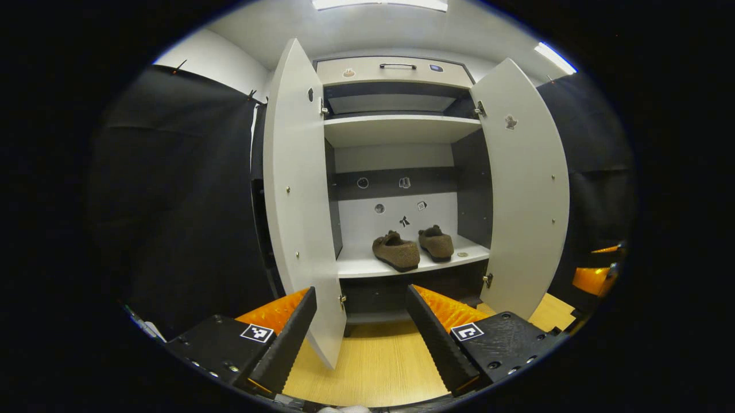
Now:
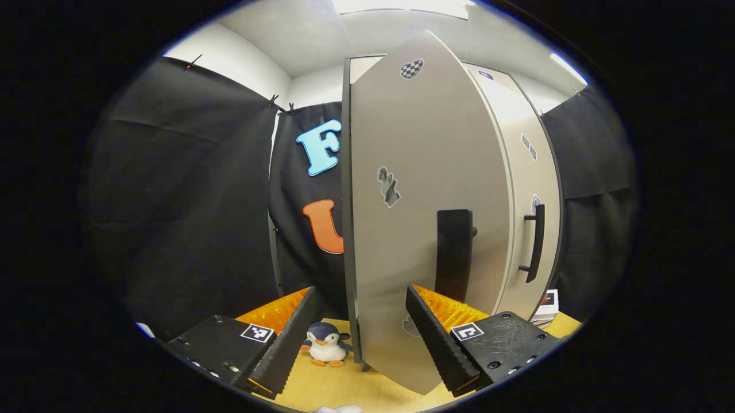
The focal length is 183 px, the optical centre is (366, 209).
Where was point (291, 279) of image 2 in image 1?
hidden
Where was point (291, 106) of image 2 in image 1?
[268, 99]
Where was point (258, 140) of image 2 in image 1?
[240, 133]
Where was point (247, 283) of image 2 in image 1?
[237, 264]
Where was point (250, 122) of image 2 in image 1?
[232, 117]
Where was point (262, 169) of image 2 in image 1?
[244, 159]
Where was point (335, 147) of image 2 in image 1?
hidden
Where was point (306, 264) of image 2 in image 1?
hidden
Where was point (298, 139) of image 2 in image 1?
hidden
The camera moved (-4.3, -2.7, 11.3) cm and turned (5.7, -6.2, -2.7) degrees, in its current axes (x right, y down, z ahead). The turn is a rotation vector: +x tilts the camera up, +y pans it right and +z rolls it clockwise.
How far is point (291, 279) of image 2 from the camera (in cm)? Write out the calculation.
Same point in image 1: hidden, so can't triangulate
Depth by eye: about 91.3 cm
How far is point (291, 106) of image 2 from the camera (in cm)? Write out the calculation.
Same point in image 1: (268, 99)
Lens distortion: too large to triangulate
Depth by eye: about 91.5 cm
